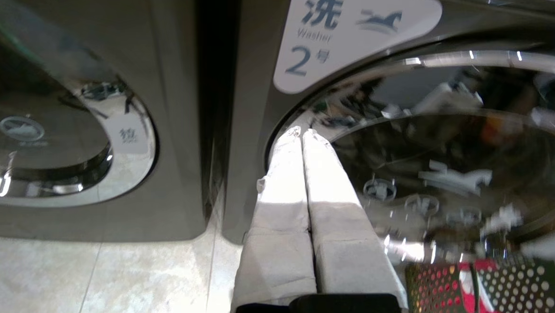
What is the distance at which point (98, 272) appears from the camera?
915mm

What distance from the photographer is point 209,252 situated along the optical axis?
39.59 inches

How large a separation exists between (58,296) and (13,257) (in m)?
0.19

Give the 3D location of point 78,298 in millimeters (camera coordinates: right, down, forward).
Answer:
(-579, 411, 873)

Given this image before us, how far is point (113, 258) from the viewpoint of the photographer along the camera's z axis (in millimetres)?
941

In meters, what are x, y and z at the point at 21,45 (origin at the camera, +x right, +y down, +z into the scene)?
(-0.283, -0.122, 0.335)

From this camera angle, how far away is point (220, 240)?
3.379ft

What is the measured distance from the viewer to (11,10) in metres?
0.30

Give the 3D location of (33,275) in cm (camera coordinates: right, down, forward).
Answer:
(-72.0, 35.0, 88.6)

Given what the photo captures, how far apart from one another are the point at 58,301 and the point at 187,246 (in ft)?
1.25

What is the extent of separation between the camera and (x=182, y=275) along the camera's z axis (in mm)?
954

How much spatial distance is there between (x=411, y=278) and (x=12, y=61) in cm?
112.7

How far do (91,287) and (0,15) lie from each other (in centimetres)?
83.5

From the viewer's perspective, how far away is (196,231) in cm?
94.9

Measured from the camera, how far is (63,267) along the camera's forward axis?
908mm

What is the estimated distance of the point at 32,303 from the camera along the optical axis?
2.788 ft
